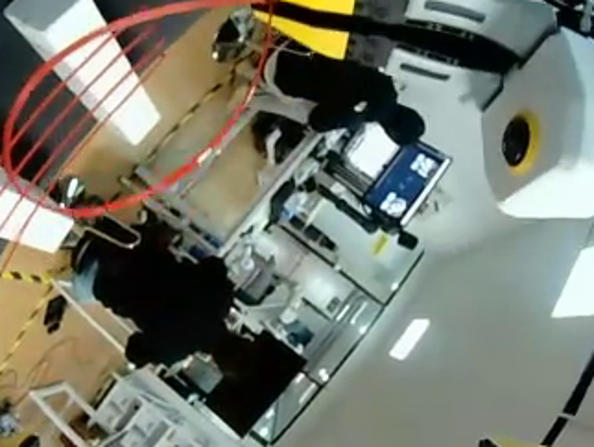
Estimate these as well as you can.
depth from camera for the point at (286, 185)
Measure in m.
2.12
Check if the point at (54, 364) is closer to camera than the point at (305, 163). Answer yes or no.
no
Say how much deeper the point at (323, 244) sits than the point at (508, 104). Measure in m.
5.46
